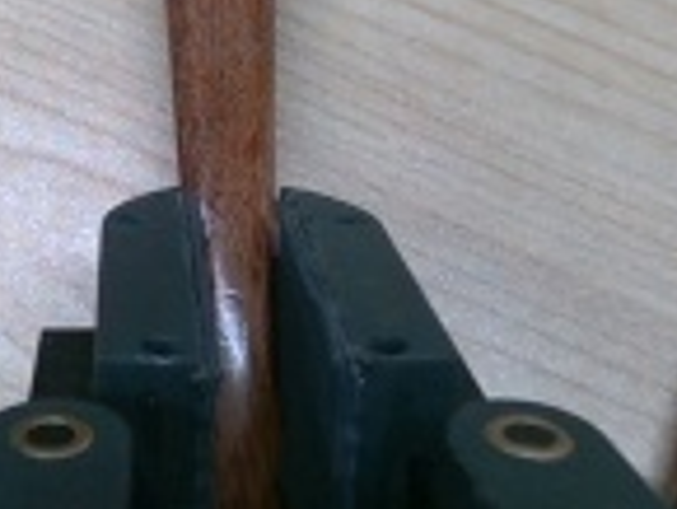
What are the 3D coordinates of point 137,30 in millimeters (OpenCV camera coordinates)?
(-26, -29, 130)

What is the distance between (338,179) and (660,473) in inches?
1.91

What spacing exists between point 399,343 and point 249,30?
0.128 ft

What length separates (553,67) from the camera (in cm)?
13.6

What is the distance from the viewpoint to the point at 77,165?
0.402 ft

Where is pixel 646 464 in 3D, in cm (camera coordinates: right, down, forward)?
(3.3, 2.3, 12.1)

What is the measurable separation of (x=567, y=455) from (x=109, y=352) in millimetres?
33

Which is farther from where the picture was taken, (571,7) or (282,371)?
(571,7)

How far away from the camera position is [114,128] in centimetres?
12.5

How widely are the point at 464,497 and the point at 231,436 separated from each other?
28 mm

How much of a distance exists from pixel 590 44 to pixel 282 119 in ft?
0.136

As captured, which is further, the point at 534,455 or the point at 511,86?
the point at 511,86

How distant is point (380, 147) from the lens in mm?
129

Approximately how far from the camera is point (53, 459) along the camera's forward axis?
0.220ft

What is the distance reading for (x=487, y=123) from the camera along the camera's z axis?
0.132 meters

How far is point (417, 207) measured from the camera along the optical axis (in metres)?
0.127

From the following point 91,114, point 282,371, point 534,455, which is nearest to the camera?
point 534,455

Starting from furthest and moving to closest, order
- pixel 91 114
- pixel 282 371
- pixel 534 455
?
pixel 91 114 → pixel 282 371 → pixel 534 455

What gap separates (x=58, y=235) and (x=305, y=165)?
3.2cm

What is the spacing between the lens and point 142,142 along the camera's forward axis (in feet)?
0.409

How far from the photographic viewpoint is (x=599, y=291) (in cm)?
12.7

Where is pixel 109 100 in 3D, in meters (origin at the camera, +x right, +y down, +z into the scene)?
(-0.029, -0.020, 0.126)

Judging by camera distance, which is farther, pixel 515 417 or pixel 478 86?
pixel 478 86
